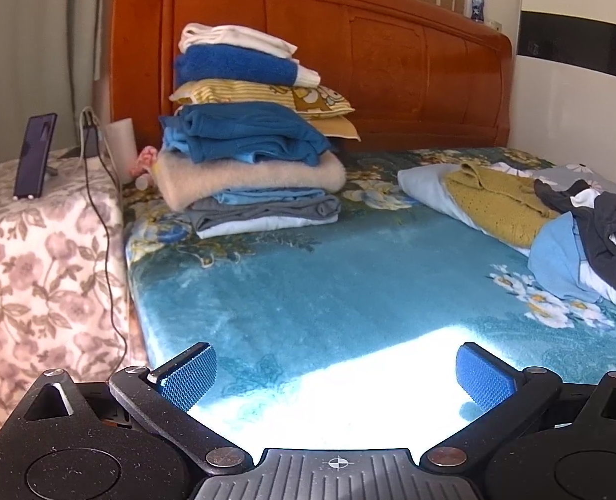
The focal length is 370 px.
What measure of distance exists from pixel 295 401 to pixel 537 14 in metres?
2.268

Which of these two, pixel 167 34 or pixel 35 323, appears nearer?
pixel 35 323

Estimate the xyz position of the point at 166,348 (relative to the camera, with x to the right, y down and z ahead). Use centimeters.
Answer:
(-15.6, 10.5, 37.9)

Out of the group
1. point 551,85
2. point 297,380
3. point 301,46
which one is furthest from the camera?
point 551,85

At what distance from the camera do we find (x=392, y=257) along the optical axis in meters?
0.589

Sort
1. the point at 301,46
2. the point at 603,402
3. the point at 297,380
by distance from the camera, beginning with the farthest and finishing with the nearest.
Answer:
1. the point at 301,46
2. the point at 297,380
3. the point at 603,402

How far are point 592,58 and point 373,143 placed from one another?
4.440ft

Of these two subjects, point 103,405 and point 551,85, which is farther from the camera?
point 551,85

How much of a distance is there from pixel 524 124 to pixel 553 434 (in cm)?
220.7

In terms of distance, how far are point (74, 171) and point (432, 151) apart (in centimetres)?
119.4

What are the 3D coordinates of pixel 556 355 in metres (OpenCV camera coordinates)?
(0.305, 0.129, 0.375)

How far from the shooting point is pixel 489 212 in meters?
0.656

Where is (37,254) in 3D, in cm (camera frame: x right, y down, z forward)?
(-45.8, 0.4, 51.0)

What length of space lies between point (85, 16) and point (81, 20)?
0.056 feet

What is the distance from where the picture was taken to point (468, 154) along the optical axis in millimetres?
1359

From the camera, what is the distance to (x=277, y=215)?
64.9 centimetres

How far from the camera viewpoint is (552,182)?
3.499 ft

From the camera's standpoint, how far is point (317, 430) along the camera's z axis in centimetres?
29.1

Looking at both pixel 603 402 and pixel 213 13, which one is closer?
pixel 603 402

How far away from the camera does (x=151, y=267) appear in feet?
1.706

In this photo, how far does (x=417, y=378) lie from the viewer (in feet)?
1.153

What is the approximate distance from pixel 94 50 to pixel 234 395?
998mm

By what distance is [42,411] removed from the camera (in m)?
0.073
